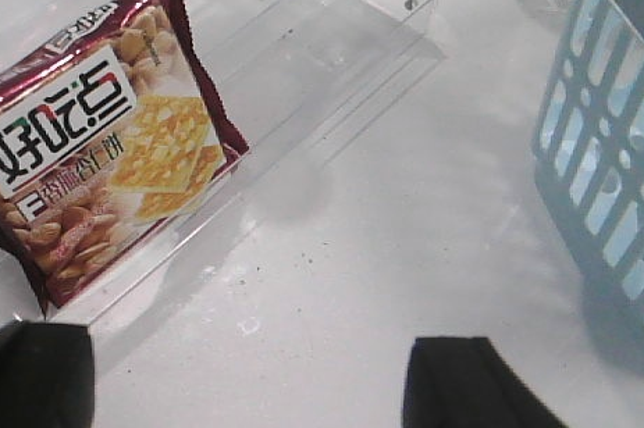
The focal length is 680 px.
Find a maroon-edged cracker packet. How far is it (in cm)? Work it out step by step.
Position in the image: (100, 139)
Edge pixels: (34, 52), (158, 227)
Size in pixels = √((158 - 34)² + (227 - 52)²) = 214 px
True size ≈ 11.3 cm
Distance from the camera = focal length × true size / size in pixels = 680 × 11.3 / 214 = 35.9 cm
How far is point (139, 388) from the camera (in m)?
0.355
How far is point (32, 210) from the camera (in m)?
0.322
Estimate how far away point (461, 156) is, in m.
0.424
